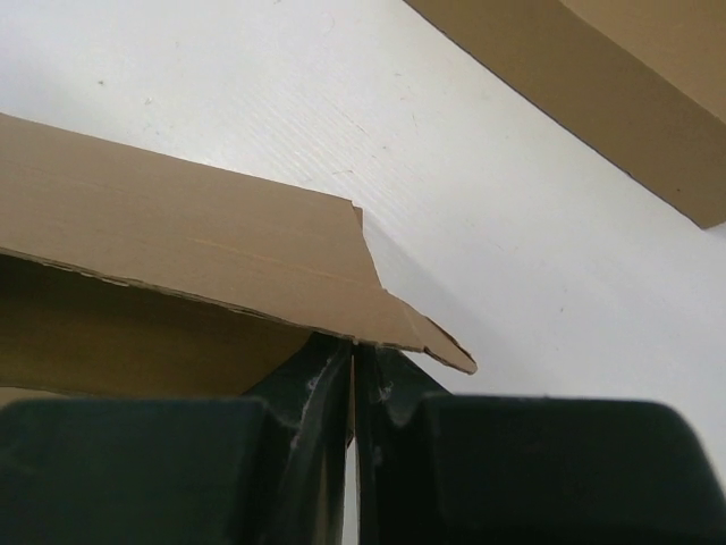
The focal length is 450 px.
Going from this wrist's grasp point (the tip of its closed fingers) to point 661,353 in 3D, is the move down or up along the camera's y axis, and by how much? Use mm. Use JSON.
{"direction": "down", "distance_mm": 32}

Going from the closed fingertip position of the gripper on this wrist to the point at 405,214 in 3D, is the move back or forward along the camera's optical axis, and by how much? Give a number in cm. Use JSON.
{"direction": "forward", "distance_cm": 11.0}

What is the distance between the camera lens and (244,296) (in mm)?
92

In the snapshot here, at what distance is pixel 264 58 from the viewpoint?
0.868 ft

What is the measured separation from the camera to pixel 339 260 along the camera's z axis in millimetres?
130

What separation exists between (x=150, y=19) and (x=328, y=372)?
26.5 centimetres

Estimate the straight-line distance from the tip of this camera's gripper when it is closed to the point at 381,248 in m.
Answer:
0.110

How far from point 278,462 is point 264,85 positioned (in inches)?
10.39

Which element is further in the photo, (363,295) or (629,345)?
(629,345)

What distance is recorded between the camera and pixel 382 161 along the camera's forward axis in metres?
0.263

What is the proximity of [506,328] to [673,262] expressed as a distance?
0.394 feet

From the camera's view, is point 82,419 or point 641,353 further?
point 641,353

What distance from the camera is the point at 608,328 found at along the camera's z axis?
263 mm

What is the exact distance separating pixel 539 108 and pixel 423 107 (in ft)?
0.251

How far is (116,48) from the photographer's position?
25.5 cm

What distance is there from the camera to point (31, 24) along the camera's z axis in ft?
0.822

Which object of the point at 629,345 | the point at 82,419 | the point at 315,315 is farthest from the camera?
the point at 629,345

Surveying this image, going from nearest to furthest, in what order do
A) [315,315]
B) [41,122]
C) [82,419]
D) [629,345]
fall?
[82,419] → [315,315] → [41,122] → [629,345]

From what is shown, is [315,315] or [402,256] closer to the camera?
[315,315]

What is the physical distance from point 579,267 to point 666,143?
0.084 m

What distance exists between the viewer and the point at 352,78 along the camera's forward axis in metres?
0.269

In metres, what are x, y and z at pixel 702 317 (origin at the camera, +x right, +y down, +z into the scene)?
(0.212, 0.030, 0.272)

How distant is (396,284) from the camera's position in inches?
9.91

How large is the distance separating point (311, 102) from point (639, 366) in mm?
250

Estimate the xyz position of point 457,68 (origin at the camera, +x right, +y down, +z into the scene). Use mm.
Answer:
(62, -126, 280)

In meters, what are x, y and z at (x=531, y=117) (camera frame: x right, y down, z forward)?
(0.109, -0.096, 0.281)

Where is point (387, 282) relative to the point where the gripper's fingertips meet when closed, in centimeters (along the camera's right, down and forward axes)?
(1.8, -1.1, 10.2)
